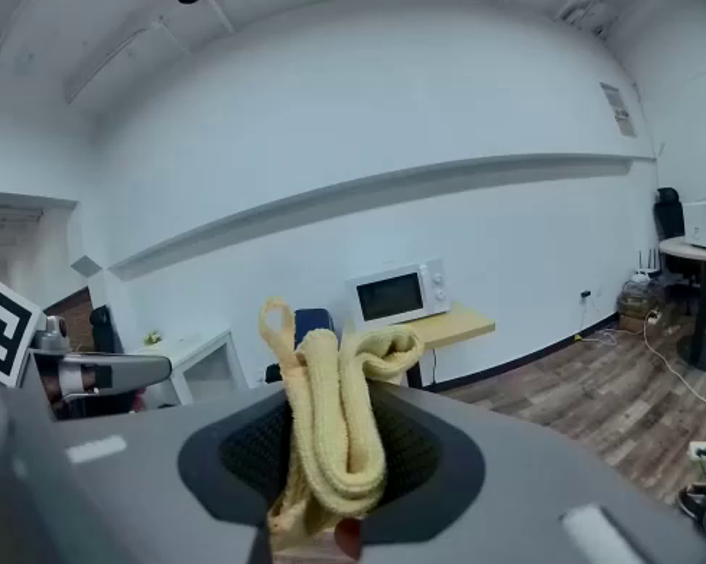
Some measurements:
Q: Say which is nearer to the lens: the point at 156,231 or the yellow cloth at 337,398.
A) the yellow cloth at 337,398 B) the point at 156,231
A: A) the yellow cloth at 337,398
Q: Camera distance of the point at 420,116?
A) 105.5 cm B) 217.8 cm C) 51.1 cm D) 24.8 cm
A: A) 105.5 cm
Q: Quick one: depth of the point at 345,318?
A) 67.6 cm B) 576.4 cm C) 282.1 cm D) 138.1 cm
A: D) 138.1 cm
